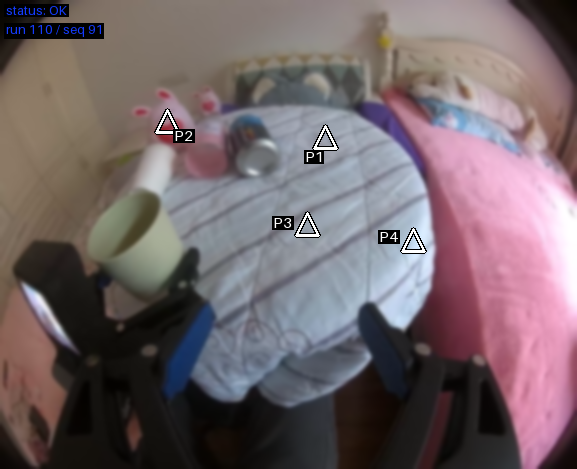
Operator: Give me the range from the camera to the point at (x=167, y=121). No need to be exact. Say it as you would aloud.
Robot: Thirty-five centimetres.
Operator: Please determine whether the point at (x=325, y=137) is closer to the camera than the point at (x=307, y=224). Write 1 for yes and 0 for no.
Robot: 0
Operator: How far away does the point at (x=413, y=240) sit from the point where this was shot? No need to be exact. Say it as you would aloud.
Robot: Twenty-two centimetres.
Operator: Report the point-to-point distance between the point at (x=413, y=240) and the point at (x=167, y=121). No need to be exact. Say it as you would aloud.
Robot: Forty-seven centimetres.
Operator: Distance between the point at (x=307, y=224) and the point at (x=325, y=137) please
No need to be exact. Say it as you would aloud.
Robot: Twenty-one centimetres.
